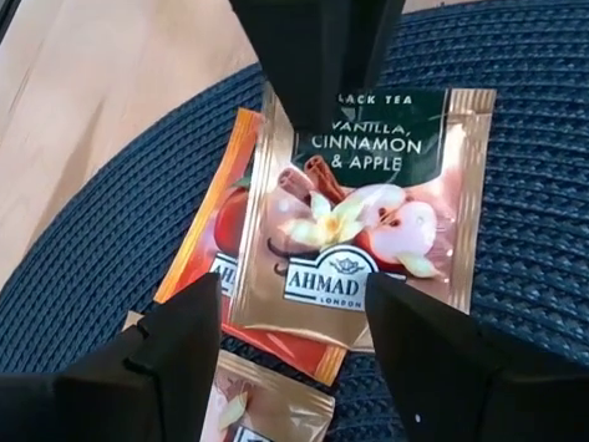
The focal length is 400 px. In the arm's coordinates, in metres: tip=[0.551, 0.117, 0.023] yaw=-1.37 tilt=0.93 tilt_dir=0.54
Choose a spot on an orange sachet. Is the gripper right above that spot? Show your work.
Orange sachet: at (218, 237)
Spot straight below the gripper: (311, 295)
Gap right in the image ≈ -0.031 m
Gap up in the image ≈ 0.024 m
Image right, in the arm's axes = (cos(yaw), sin(yaw)) = (cos(-1.37), sin(-1.37)) = (0.199, -0.980)
Image up, in the arm's axes = (-sin(yaw), cos(yaw)) = (0.980, 0.199)
Move = gap right * image right + gap up * image up = -0.031 * (0.199, -0.980) + 0.024 * (0.980, 0.199) = (0.017, 0.035) m
Target = tip + move = (0.551, 0.117) + (0.017, 0.035) = (0.568, 0.152) m
Length of the move = sqrt(0.017^2 + 0.035^2) = 0.039 m
Lined up (within 0.02 m)? 0.039 >= 0.02, so no
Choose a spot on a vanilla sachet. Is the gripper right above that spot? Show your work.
Vanilla sachet: at (362, 224)
Spot straight below the gripper: (311, 295)
Gap right in the image ≈ 0.018 m
Gap up in the image ≈ 0.018 m
Image right, in the arm's axes = (cos(yaw), sin(yaw)) = (cos(-1.37), sin(-1.37)) = (0.199, -0.980)
Image up, in the arm's axes = (-sin(yaw), cos(yaw)) = (0.980, 0.199)
Move = gap right * image right + gap up * image up = 0.018 * (0.199, -0.980) + 0.018 * (0.980, 0.199) = (0.021, -0.014) m
Target = tip + move = (0.551, 0.117) + (0.021, -0.014) = (0.572, 0.103) m
Length of the move = sqrt(0.021^2 + (-0.014)^2) = 0.025 m
Lined up (within 0.02 m)? 0.025 >= 0.02, so no
